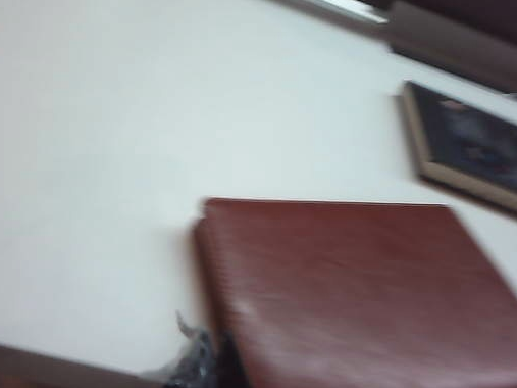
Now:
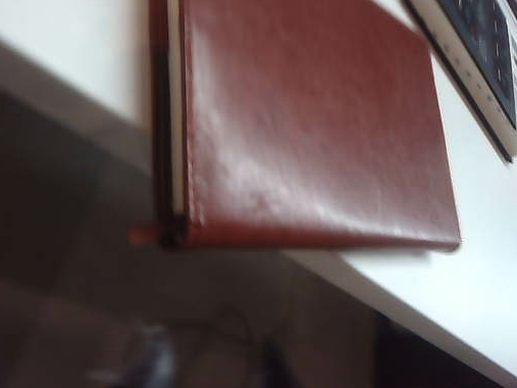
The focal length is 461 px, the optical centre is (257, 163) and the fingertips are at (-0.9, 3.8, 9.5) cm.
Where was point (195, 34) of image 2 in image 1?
[243, 306]
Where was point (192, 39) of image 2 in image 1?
[242, 312]
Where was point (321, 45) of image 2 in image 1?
[343, 265]
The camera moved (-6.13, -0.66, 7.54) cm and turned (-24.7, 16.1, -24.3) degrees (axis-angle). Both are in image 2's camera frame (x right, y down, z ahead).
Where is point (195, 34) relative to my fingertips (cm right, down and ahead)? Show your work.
Match in image 1: (243, 306)
Lens distortion: small
Without the rotation = (243, 306) rotated by (24.7, -16.1, 24.3) degrees = (95, 62)
Shift in x = 95 - 195 = -100 px
Pixels from centre = 95 - 257 = -162 px
Depth = (focal length * move right - pixels from centre * move ahead) / shift = (461 * (-6.13) - (-162) * 7.54) / (-100) = (-2825.93 - (-1221.48)) / (-100) = -1604.45 / (-100) = 16.0 cm
Right of the camera = (x - centre x) * depth / focal length = (195 - 257) * 16.0 / 461 = -2.2 cm
Down from the camera = (y - centre y) * depth / focal length = (34 - 163) * 16.0 / 461 = -4.5 cm
From the fingertips = (right, down, depth) - fingertips = (-2.2, -4.5, 16.0) - (-0.9, 3.8, 9.5) = (-1.3, -8.3, 6.5) cm
Between the fingers? no
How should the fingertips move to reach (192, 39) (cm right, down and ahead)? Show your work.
Match in image 1: (242, 312)
Lens distortion: small
Without the rotation = (242, 312) rotated by (24.7, -16.1, 24.3) degrees = (92, 67)
Shift in x = 92 - 192 = -100 px
Pixels from centre = 92 - 257 = -165 px
Depth = (focal length * move right - pixels from centre * move ahead) / shift = (461 * (-6.13) - (-165) * 7.54) / (-100) = (-2825.93 - (-1244.1)) / (-100) = -1581.83 / (-100) = 15.8 cm
Right of the camera = (x - centre x) * depth / focal length = (192 - 257) * 15.8 / 461 = -2.2 cm
Down from the camera = (y - centre y) * depth / focal length = (39 - 163) * 15.8 / 461 = -4.2 cm
From the fingertips = (right, down, depth) - fingertips = (-2.2, -4.2, 15.8) - (-0.9, 3.8, 9.5) = (-1.3, -8.0, 6.3) cm
Between the fingers? no
